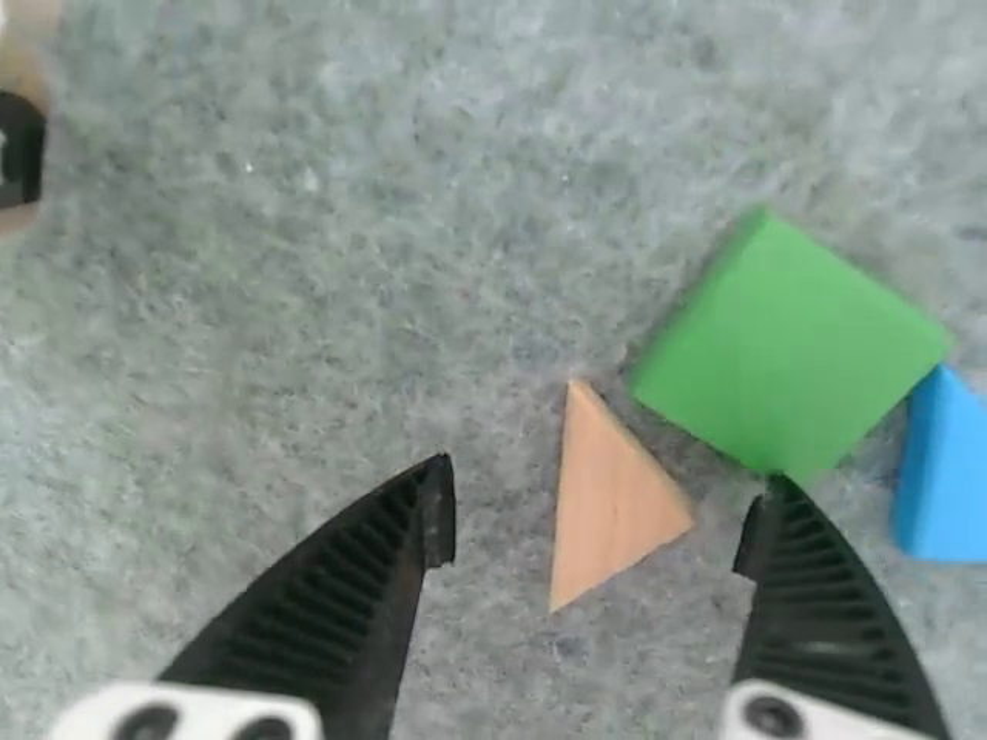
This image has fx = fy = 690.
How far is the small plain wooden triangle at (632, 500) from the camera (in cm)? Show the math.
True size ~ 2.5 cm
Edges: (557, 494), (691, 505)
Size in the image = sqrt((691 - 557)**2 + (505 - 494)**2) = 134 px
Depth = focal length * true size / size in the image = 690 * 2.5 / 134 = 12.9 cm
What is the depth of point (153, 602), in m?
0.156
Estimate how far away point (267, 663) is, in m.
0.082
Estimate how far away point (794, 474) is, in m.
0.119
